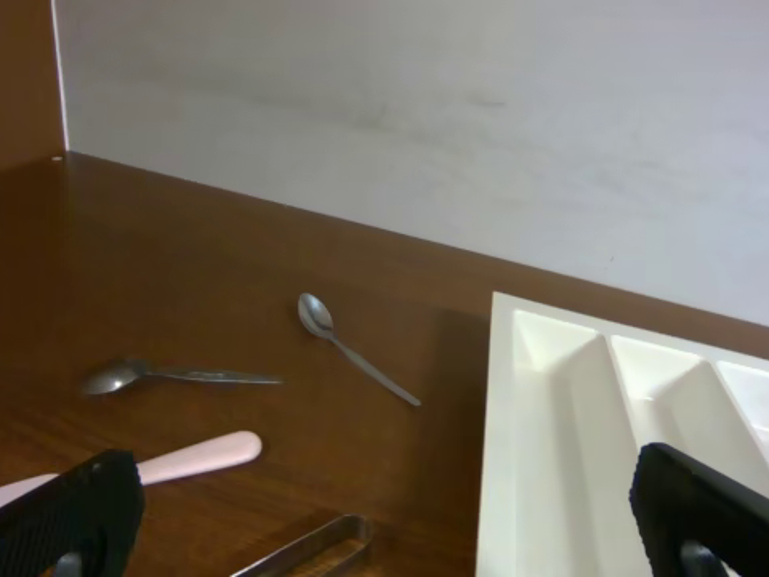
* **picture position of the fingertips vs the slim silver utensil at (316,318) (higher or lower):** lower
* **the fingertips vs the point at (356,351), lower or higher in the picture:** lower
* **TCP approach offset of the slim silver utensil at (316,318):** 31.2 cm
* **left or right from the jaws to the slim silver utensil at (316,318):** left
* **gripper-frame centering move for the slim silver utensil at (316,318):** left: 6.3 cm; down: 14.2 cm
